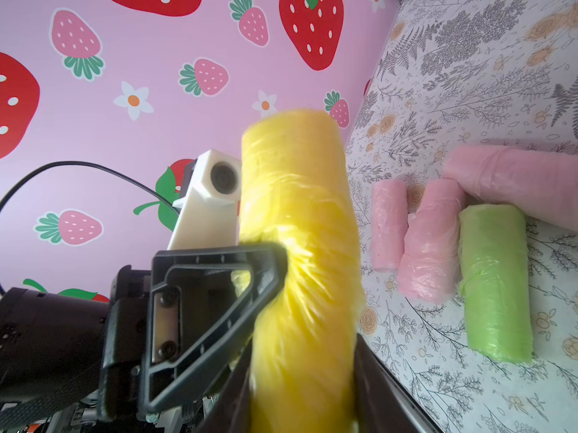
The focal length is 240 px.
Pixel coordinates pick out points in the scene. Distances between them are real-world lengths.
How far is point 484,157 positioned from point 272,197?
10.95 inches

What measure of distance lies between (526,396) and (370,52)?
69.6 centimetres

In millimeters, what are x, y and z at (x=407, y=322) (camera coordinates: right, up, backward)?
(165, -137, -327)

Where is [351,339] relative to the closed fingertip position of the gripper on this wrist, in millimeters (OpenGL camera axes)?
(14, 11, 15)

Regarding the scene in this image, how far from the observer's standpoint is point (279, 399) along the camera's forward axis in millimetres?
72

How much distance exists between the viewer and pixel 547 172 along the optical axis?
0.678 ft

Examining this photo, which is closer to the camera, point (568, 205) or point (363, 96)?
point (568, 205)

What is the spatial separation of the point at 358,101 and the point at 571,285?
1.863 ft

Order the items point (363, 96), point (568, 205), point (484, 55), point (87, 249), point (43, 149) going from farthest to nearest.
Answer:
1. point (363, 96)
2. point (87, 249)
3. point (43, 149)
4. point (484, 55)
5. point (568, 205)

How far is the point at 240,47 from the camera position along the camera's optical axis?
1.703 ft

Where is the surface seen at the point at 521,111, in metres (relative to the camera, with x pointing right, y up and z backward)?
(0.283, 0.119, -0.275)

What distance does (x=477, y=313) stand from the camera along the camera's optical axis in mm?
223

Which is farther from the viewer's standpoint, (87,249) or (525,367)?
(87,249)

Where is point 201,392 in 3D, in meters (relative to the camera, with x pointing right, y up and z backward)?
(-0.035, -0.066, -0.101)

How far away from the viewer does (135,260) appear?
0.543 m

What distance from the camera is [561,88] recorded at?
0.247 meters

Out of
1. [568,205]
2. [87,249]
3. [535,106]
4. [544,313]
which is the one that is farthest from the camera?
[87,249]

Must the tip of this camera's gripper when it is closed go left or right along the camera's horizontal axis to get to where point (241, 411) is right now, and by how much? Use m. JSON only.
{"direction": "left", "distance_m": 0.019}

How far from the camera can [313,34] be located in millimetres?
565

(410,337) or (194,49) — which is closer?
(410,337)

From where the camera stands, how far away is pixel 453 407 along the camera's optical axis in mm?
256

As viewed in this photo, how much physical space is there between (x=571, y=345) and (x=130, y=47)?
0.709 metres

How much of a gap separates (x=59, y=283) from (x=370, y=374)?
2.108 ft

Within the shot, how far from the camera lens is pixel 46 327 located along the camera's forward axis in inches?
5.45

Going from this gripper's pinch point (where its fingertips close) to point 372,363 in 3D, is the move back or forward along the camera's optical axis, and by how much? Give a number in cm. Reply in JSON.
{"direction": "back", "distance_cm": 2.0}

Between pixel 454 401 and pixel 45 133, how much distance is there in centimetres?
70.8

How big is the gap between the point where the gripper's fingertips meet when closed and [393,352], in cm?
30.4
